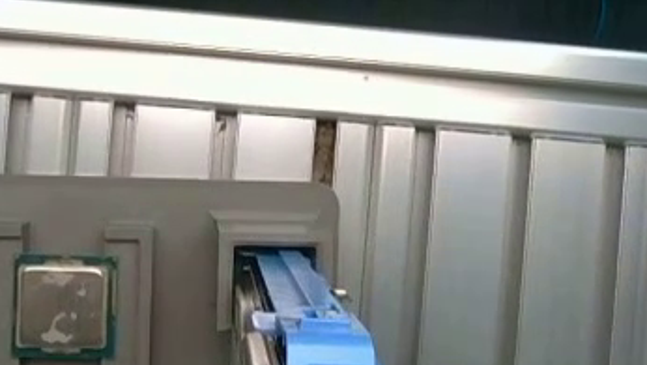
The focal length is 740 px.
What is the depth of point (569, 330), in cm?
29.6
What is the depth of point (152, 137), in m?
0.286
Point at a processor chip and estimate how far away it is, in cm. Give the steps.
Position in the image: (64, 292)
Edges: (62, 358), (66, 257)
Span in the image = sqrt((66 - 62)^2 + (358 - 257)^2) = 101 px
Real span ≈ 3.6 cm
Depth = focal length * real span / span in the image = 740 * 3.6 / 101 = 26.4 cm
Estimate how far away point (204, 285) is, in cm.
28.0
